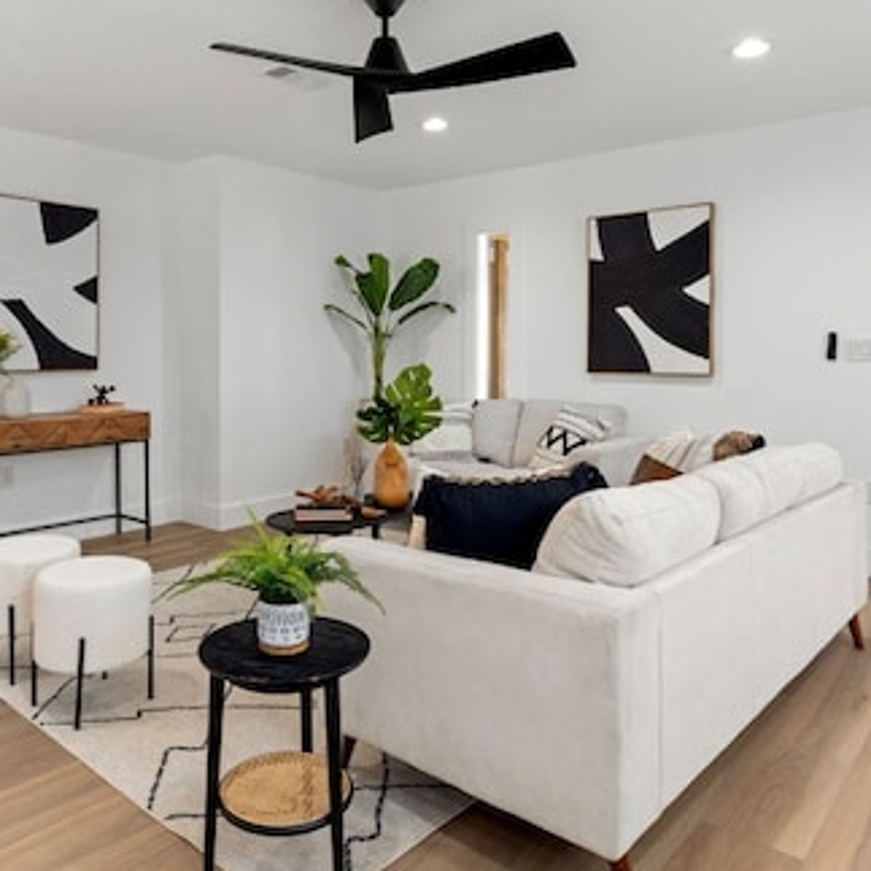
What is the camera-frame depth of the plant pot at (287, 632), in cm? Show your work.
Edges: (256, 629), (311, 629)
True size across the view: about 12.6 cm
Size in pixels = 311 - 256 = 55 px
Focal length: about 810 px
Distance from the camera = focal length * true size / size in pixels = 810 * 12.6 / 55 = 185.6 cm
